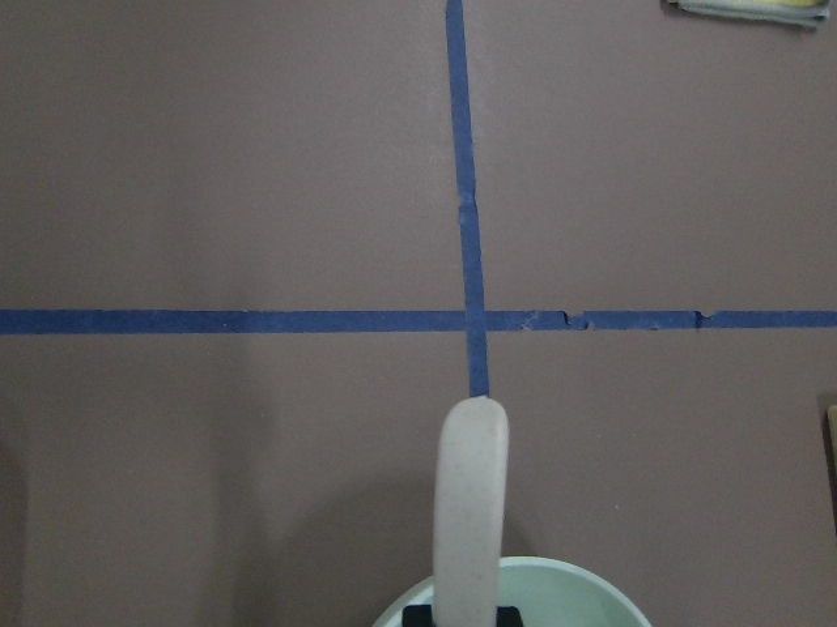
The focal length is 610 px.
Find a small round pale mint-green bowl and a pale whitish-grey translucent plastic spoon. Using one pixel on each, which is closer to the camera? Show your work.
Small round pale mint-green bowl: pixel (553, 593), depth ≈ 23.6 cm
Pale whitish-grey translucent plastic spoon: pixel (475, 431), depth ≈ 11.6 cm
Comparison: 11.6 < 23.6
Closer to the camera: pale whitish-grey translucent plastic spoon
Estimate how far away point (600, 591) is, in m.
0.23
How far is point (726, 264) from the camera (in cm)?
33.2
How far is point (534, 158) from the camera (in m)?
0.31
